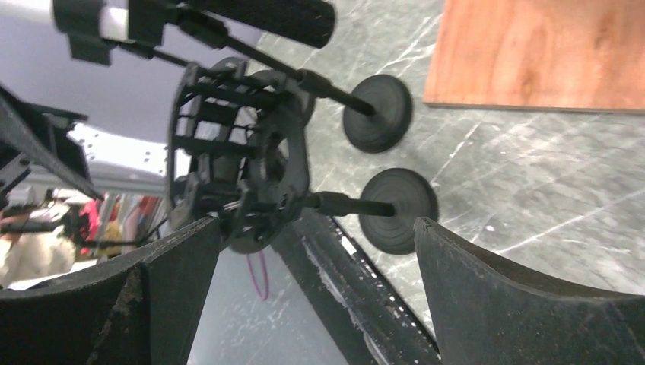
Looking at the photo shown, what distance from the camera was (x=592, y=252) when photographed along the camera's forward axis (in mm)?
289

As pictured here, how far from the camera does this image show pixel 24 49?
53.4 cm

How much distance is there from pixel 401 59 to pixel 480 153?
6.84 inches

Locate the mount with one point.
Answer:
[243,175]

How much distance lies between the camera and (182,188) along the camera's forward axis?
182 millimetres

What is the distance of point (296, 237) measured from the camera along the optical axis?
0.54 m

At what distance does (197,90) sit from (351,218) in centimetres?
33.5

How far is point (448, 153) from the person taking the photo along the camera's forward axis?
1.277ft

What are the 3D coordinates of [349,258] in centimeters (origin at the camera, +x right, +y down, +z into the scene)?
(3.0, 11.0, 46.6)

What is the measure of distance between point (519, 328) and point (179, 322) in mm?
99

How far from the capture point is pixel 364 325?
433mm

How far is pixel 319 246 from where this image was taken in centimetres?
50.5

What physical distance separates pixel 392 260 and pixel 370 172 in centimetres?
12.3

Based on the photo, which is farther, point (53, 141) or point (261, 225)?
point (53, 141)

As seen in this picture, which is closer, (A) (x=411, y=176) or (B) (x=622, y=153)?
(B) (x=622, y=153)

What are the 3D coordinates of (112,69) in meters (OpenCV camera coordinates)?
(-0.414, -0.213, 0.625)

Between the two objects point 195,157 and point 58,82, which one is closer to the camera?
point 195,157

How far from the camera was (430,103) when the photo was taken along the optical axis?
39.9 cm
